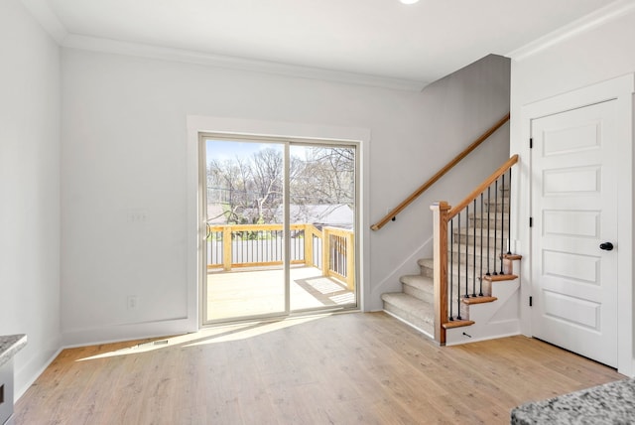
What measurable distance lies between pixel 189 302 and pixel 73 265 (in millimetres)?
1031

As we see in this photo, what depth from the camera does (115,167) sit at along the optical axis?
316 cm

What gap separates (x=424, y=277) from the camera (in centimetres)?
405

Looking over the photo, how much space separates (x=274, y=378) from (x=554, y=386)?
75.2 inches

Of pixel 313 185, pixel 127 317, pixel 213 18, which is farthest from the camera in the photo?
pixel 313 185

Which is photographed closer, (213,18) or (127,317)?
(213,18)

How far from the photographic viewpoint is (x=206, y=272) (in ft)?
11.7

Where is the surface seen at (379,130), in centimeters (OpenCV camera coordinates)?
(72, -95, 404)

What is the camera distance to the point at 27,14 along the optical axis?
2.46 meters

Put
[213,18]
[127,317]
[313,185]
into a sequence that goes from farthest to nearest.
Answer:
[313,185]
[127,317]
[213,18]

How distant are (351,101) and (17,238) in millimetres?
3207

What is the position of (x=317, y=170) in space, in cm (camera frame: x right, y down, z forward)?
(-1, -48, 393)

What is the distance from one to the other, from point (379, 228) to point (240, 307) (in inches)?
69.5

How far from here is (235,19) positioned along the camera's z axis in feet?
8.96

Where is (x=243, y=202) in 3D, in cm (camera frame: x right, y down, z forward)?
(-77, -11, 365)

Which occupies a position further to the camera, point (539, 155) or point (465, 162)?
point (465, 162)

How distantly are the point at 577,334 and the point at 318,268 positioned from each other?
2454mm

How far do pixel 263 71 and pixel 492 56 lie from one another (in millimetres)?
3025

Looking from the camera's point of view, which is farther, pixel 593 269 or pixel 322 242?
pixel 322 242

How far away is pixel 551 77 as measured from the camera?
3.02m

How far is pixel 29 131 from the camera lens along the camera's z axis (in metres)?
2.47

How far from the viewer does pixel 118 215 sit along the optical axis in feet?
10.4

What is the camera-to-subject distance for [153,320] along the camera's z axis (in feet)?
10.7
